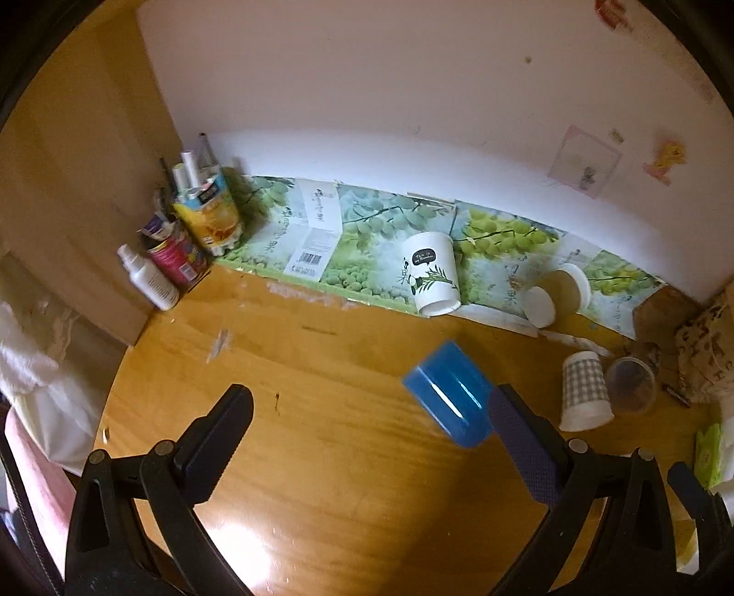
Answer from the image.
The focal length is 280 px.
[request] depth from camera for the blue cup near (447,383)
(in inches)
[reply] Approximately 9.9 in
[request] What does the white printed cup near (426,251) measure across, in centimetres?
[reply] Approximately 5.7 cm
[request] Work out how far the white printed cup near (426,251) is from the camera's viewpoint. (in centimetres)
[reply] Approximately 31.8 cm
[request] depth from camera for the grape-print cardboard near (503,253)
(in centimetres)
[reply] Approximately 35.8 cm
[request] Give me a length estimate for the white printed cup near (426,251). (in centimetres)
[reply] Approximately 10.4 cm
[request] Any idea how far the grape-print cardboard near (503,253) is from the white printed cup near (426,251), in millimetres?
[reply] Approximately 129 mm
